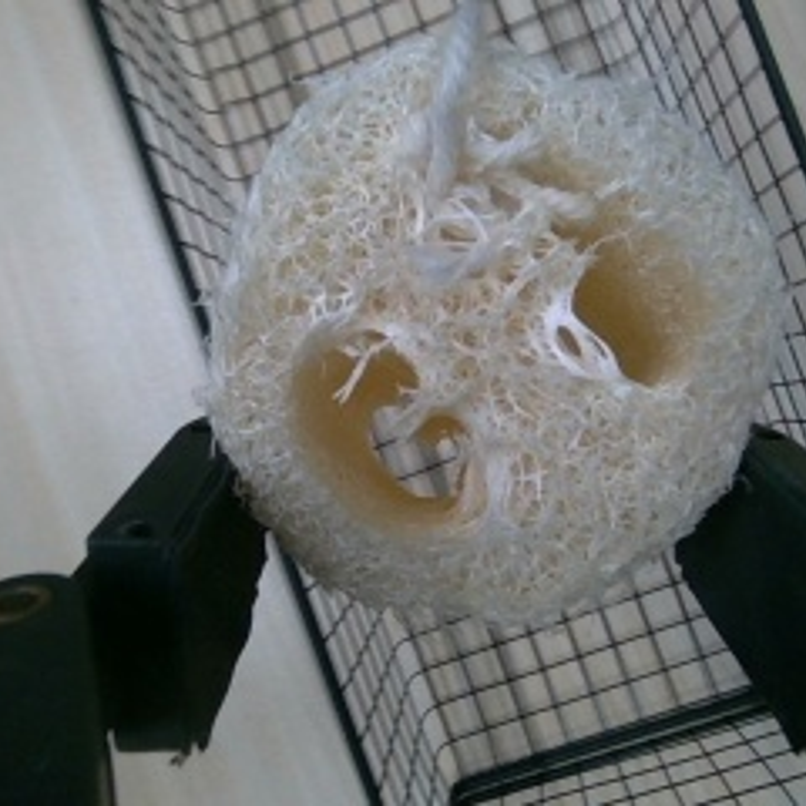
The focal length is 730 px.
Prompt: Which one is closer to the lens, the loofah sponge at column 515, row 314 or the basket at column 599, row 710, in this image? Reply in plain English.
Response: The loofah sponge at column 515, row 314 and the basket at column 599, row 710 differ in depth, and the closer of them is the loofah sponge.

Prompt: I'd like to know the width of the loofah sponge at column 515, row 314. Reply in plain English.
Response: The real-world width of the loofah sponge at column 515, row 314 is close to 5.7cm.

